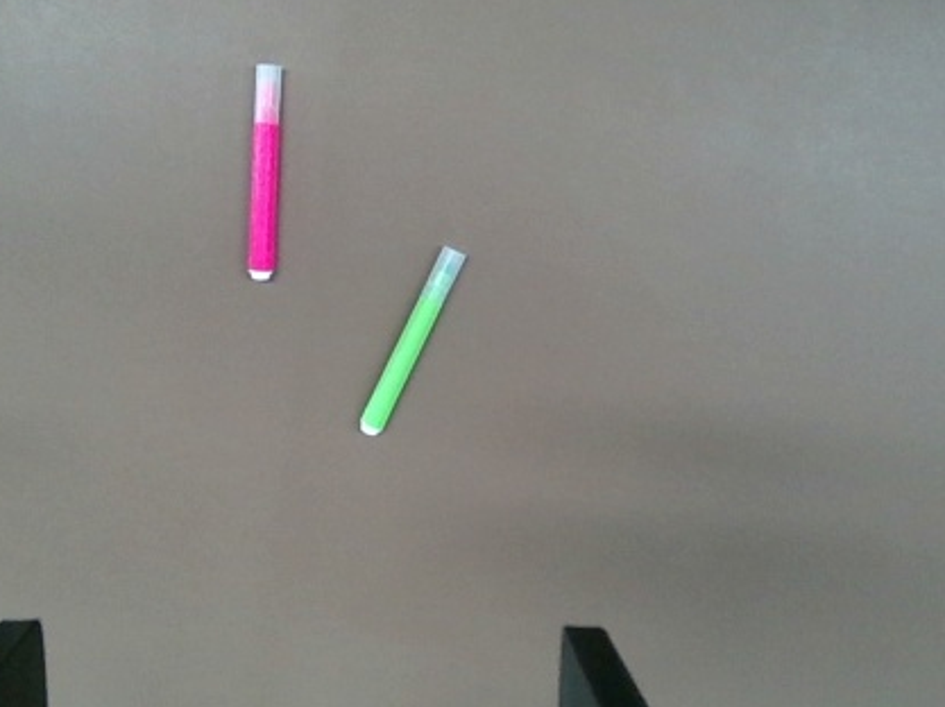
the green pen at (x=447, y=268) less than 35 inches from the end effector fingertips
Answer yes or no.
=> yes
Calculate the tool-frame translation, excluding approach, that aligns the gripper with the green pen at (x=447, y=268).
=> 2.5 inches to the right; 2.1 inches up
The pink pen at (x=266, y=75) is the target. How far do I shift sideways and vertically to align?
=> 2.0 inches to the left; 6.8 inches up
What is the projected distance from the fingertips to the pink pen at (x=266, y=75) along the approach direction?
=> 15.8 inches
